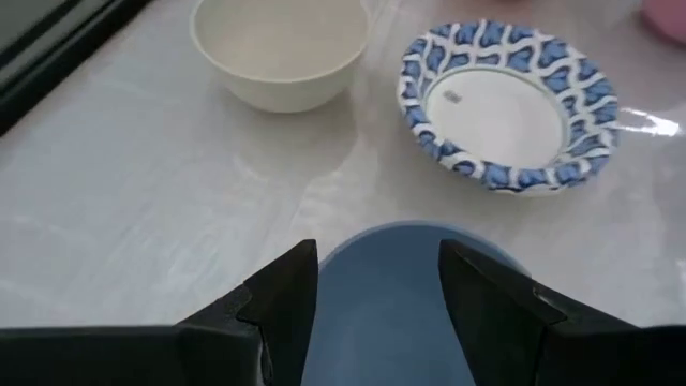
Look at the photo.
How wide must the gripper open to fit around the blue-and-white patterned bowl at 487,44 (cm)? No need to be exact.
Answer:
I'd say 18 cm.
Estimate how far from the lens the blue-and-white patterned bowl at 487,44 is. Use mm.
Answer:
Somewhere near 325 mm.
